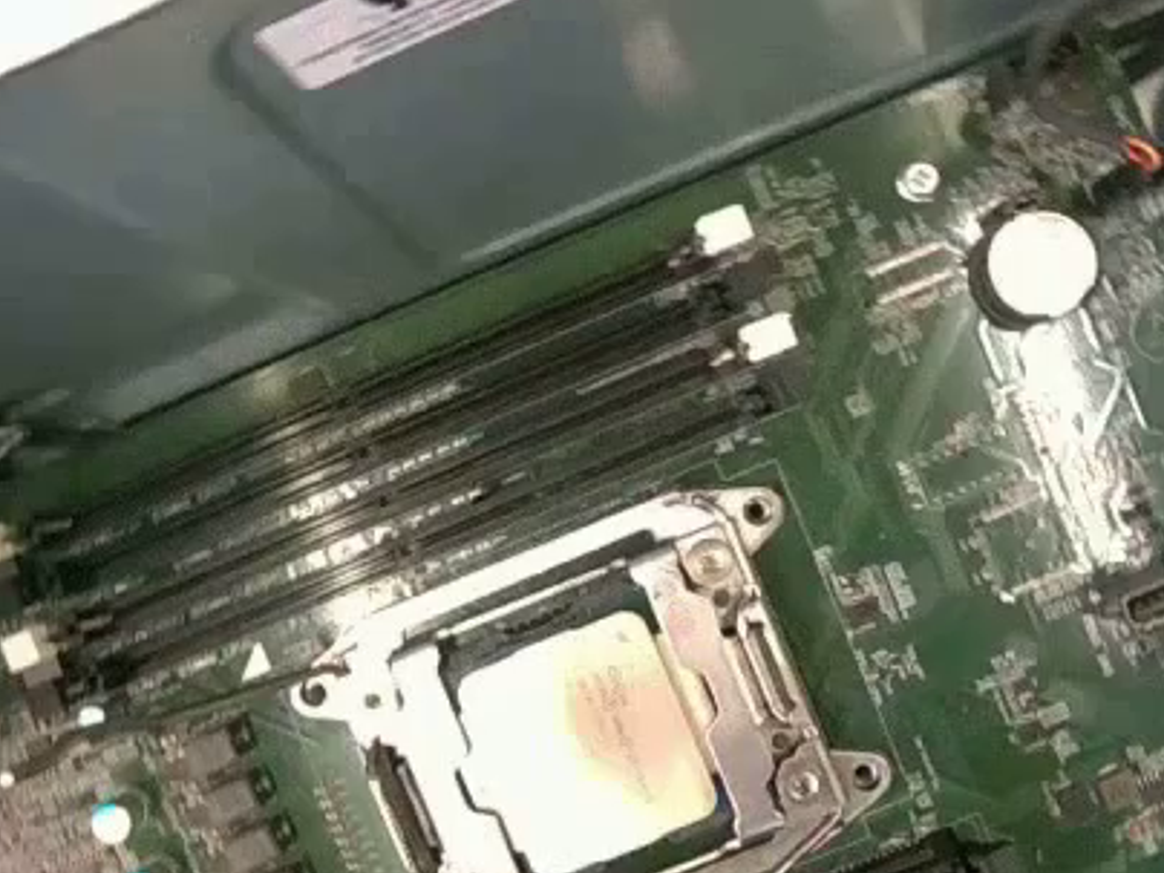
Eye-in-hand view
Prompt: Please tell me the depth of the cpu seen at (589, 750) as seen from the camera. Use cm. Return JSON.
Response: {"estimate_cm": 21.9}

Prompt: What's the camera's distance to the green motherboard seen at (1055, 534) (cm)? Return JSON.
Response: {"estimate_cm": 22.3}

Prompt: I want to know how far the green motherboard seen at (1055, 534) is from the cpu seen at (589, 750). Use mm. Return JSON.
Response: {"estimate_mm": 100}

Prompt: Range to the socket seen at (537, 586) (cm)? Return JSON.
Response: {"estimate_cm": 22.4}

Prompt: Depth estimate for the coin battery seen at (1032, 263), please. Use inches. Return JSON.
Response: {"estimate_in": 8.5}

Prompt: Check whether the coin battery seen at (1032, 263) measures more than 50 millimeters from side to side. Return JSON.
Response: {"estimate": false}

